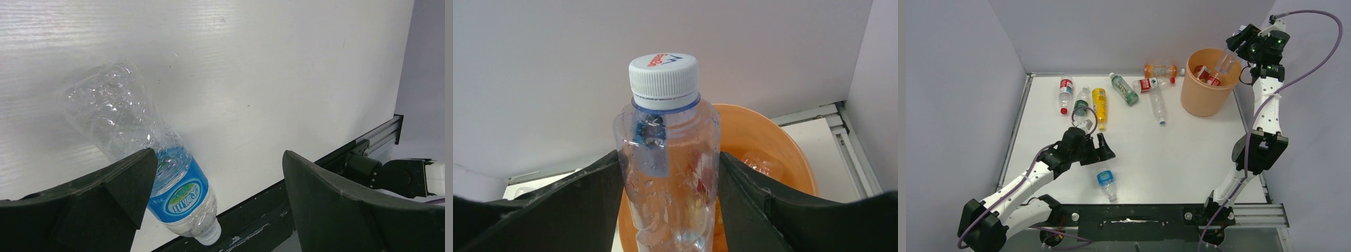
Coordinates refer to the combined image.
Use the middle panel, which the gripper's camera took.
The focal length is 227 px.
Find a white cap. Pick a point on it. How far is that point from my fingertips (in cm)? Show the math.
Where the fingertips would meet: at (670, 153), depth ≈ 14.9 cm
White cap: at (664, 82), depth ≈ 9.4 cm
Ahead = object depth − fingertip depth = 9.4 − 14.9 = -5.5 cm
Right of the fingertips ≈ -0.1 cm
Down from the fingertips ≈ -3.6 cm
Distance = √(ahead² + right² + down²) = √((-5.5)² + (-0.1)² + (-3.6)²) = 6.6 cm
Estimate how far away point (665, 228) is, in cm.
11.8
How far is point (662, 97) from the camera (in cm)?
9.7
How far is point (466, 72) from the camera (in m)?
0.41
